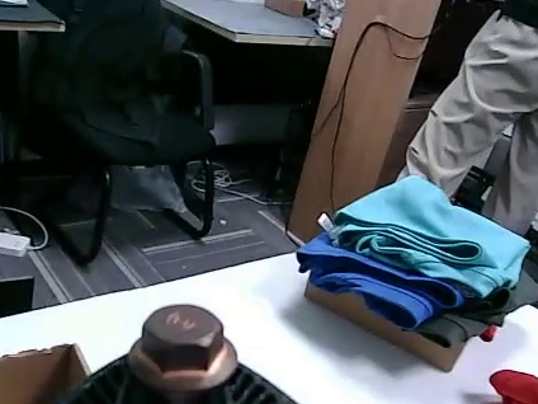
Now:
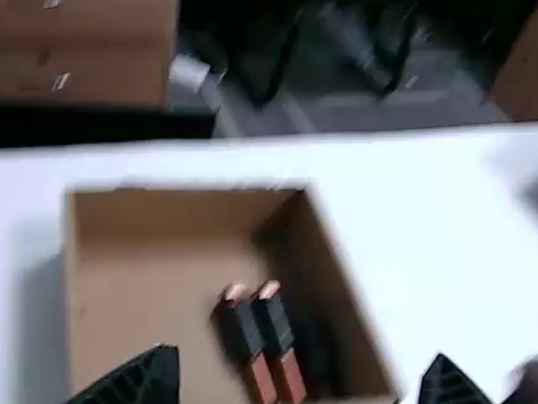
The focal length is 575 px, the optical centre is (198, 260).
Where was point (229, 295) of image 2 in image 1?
out of view
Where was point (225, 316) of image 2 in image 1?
out of view
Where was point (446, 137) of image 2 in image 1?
[214, 275]
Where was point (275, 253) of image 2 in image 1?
out of view
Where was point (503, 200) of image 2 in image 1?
[269, 322]
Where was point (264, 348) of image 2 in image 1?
out of view
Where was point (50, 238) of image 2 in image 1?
out of view
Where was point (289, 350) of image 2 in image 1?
out of view
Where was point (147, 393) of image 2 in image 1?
on the gripper
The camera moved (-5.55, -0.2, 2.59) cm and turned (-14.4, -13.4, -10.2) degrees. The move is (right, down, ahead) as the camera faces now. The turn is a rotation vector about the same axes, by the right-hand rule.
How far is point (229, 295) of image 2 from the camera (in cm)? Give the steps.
In image 1: out of view, so can't triangulate
Depth by eye ≈ 32.2 cm
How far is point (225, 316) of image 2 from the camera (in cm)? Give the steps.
In image 1: out of view, so can't triangulate
Depth by eye ≈ 31.7 cm
